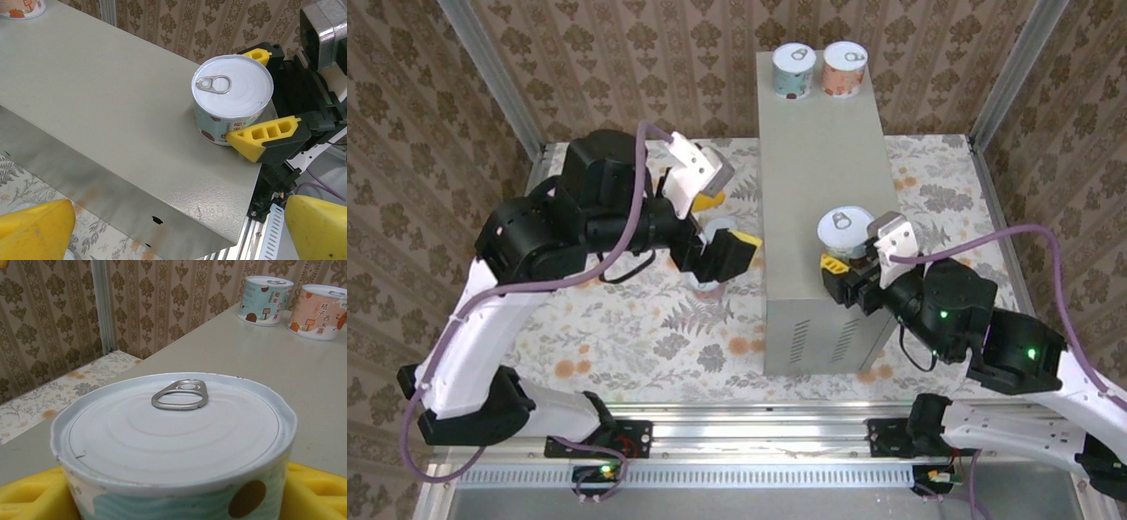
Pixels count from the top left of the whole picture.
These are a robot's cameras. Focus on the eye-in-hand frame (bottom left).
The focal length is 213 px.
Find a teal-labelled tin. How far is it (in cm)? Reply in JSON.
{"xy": [173, 438], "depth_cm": 6.2}
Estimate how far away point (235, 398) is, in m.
0.08
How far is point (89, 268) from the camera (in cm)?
79.8
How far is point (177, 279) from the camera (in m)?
0.69
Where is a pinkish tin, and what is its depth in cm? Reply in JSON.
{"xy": [322, 311], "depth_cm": 29.6}
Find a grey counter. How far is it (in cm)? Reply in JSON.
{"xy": [233, 352], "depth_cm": 26.5}
